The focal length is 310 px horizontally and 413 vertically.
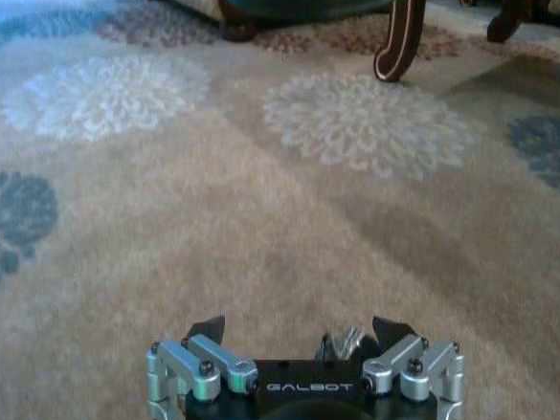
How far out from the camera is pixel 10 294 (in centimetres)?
34.2

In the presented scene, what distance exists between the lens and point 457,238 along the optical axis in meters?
0.419

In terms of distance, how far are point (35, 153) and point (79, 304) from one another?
0.342 m

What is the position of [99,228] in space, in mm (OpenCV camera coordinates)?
(-246, 19, 422)

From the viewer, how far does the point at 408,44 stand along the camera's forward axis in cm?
77.4

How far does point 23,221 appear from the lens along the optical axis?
42.6 cm

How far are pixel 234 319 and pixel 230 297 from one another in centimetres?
2.5

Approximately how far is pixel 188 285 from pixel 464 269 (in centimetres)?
33.7

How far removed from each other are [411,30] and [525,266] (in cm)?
53.8

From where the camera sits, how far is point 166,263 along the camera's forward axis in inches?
14.98

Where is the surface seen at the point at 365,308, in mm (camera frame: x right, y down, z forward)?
(94, 82, 339)

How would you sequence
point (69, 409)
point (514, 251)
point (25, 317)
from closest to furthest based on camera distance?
point (69, 409) → point (25, 317) → point (514, 251)

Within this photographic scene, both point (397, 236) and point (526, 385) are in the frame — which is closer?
point (526, 385)

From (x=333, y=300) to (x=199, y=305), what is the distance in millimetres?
149

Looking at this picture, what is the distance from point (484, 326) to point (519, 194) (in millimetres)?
263

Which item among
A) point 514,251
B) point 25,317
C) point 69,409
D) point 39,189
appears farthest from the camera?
point 39,189

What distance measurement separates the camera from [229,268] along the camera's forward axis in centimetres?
37.8

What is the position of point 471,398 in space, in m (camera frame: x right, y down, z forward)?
(0.173, 0.127, 0.272)

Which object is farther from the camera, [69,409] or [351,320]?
[351,320]

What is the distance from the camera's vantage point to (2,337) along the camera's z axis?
0.306 metres

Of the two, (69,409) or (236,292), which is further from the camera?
(236,292)

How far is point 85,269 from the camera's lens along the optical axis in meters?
0.371

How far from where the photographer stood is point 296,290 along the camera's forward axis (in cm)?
35.6
